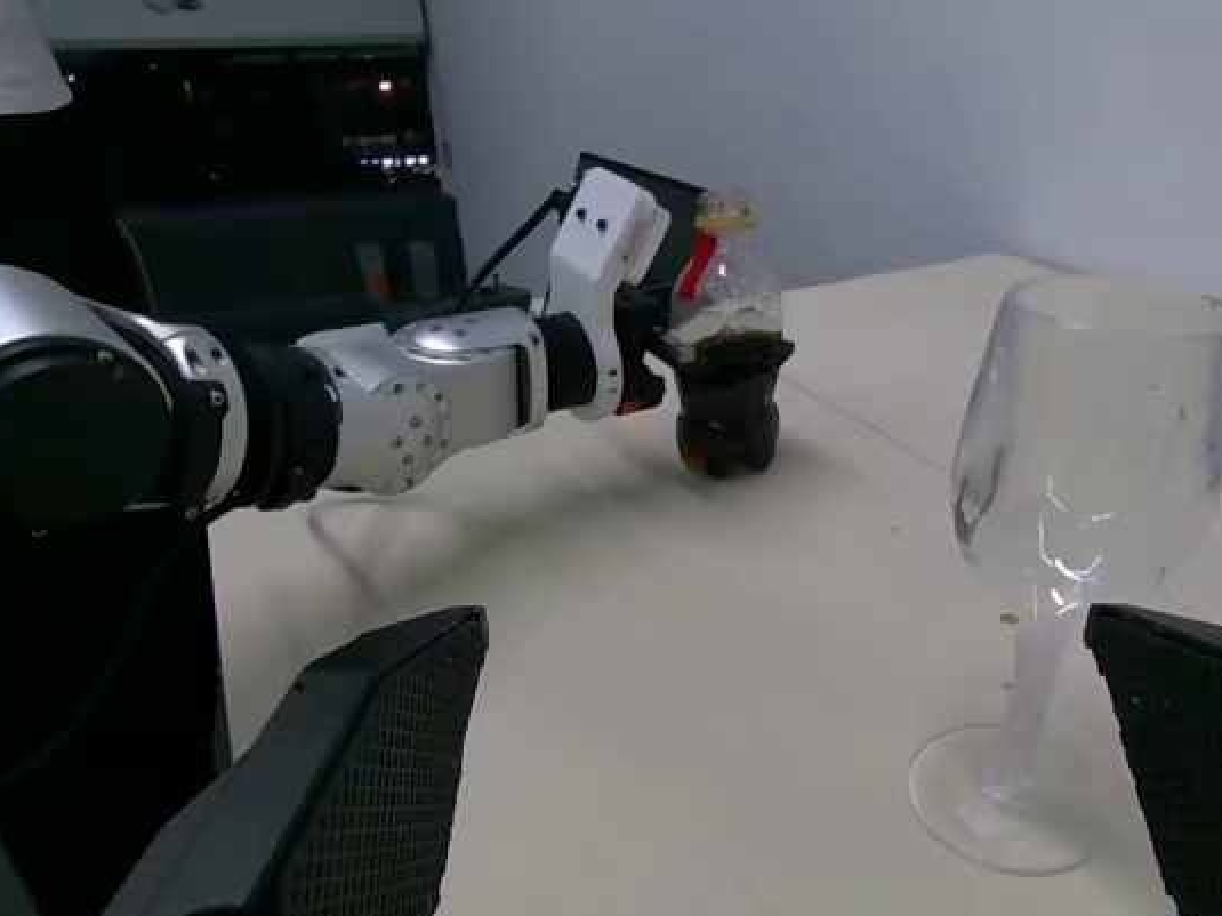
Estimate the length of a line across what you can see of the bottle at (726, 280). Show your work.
Actual size ≈ 7.4 cm
Edges: (726, 193), (726, 336)
Size in pixels = 336 - 193 = 143 px
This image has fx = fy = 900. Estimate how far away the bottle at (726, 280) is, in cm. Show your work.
Depth = focal length × actual size / size in pixels = 900 × 7.4 / 143 = 46.6 cm
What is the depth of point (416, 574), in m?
0.436
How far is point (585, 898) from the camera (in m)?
0.276
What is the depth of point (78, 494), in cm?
27.3
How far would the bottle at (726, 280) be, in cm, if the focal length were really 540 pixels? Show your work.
Depth = focal length × actual size / size in pixels = 540 × 7.4 / 143 = 27.9 cm
